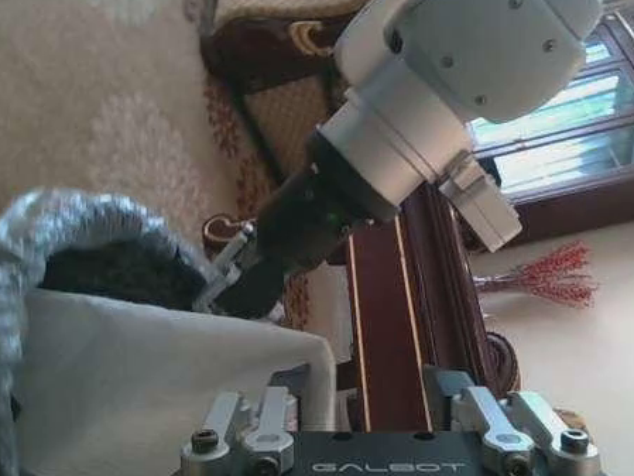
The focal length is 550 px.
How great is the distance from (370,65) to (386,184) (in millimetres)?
61

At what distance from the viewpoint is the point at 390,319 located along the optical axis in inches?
36.02

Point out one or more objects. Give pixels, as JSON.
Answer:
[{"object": "white paper sheet", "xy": [139, 382]}]

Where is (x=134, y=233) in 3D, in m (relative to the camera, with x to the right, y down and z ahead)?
(-0.090, -0.002, 0.277)

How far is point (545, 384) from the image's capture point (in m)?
2.802

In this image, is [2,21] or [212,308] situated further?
[2,21]

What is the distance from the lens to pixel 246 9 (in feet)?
4.411

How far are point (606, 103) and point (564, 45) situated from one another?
145.46 inches

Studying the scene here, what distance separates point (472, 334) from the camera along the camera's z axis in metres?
0.822

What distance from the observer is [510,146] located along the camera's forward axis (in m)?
3.430

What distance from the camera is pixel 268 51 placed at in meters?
1.385

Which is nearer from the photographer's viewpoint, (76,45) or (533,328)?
(76,45)

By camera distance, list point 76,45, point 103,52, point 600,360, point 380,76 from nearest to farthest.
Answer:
point 380,76, point 76,45, point 103,52, point 600,360

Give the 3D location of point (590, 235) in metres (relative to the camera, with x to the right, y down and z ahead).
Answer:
(1.690, -0.018, 3.329)

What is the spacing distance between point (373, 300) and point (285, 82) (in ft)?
2.478

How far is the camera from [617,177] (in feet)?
9.942

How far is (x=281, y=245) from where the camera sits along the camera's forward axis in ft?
1.011

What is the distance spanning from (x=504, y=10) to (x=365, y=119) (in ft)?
0.274
